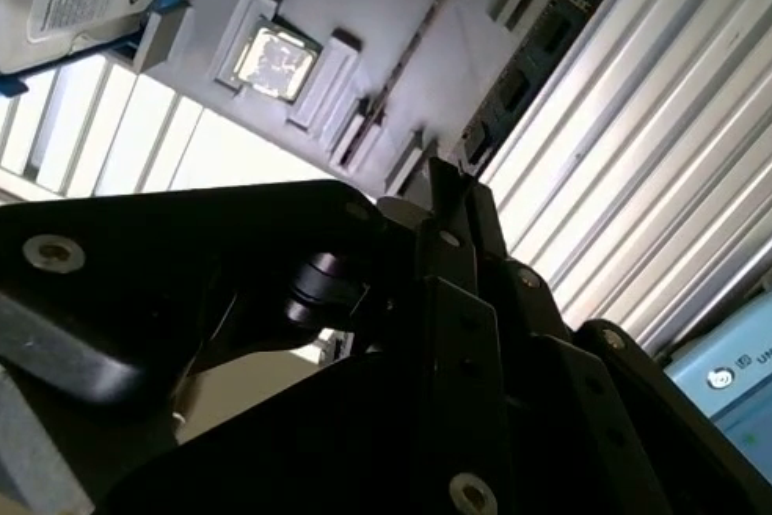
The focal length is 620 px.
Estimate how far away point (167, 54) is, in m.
0.33
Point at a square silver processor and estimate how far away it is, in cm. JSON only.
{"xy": [276, 60], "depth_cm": 32.4}
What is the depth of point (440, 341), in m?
0.08
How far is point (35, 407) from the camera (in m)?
0.07
